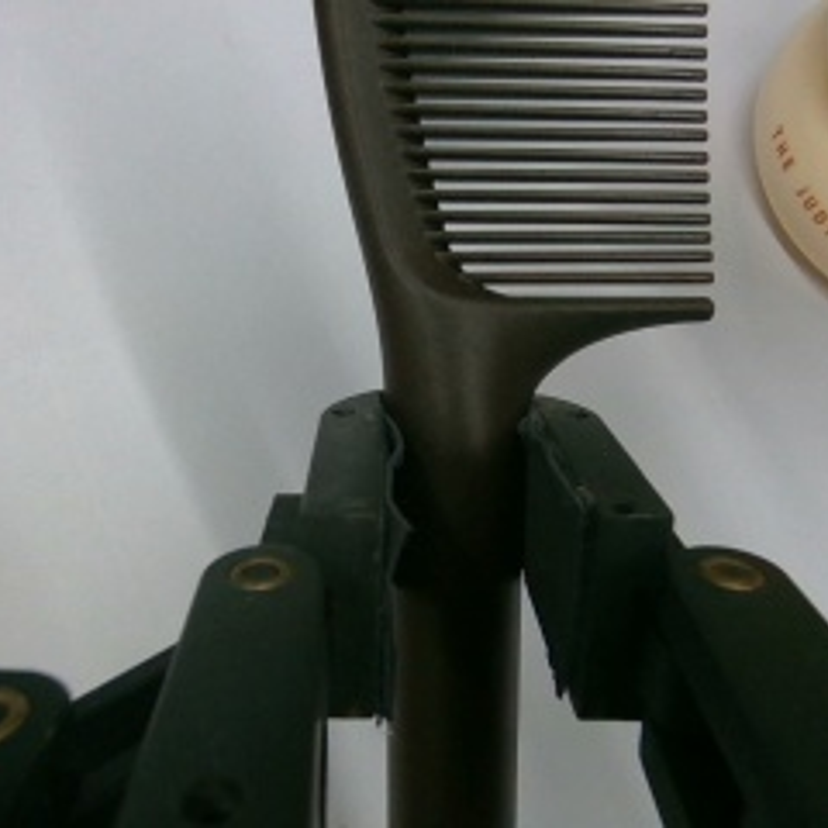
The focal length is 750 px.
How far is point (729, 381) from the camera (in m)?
0.189
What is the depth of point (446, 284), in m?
0.086
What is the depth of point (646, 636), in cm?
7.4
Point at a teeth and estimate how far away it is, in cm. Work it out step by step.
Location: (546, 94)
Endpoints: (405, 148), (705, 140)
Apparent size = √((705 - 405)² + (148 - 140)²) = 300 px
Actual size ≈ 3.6 cm
Depth = focal length · actual size / apparent size = 750 · 3.6 / 300 = 9.0 cm
